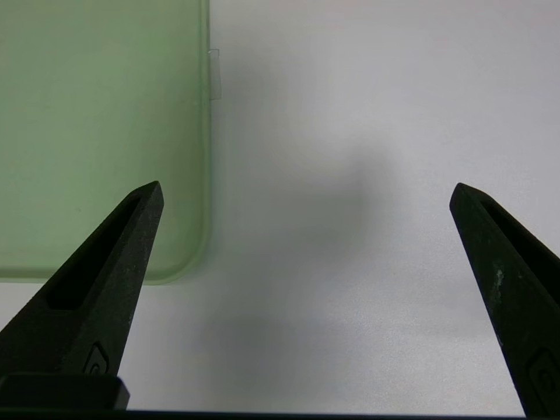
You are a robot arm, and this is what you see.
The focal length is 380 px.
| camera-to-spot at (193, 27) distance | 0.230 m. |
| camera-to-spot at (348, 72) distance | 0.217 m. |
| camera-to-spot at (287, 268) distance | 0.218 m. |
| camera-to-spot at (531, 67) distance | 0.203 m. |
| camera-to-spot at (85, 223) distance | 0.237 m. |
